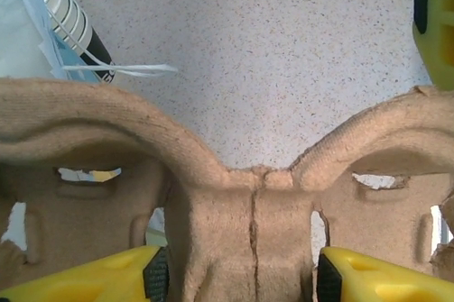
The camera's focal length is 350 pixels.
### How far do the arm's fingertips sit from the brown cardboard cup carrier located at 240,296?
15 mm

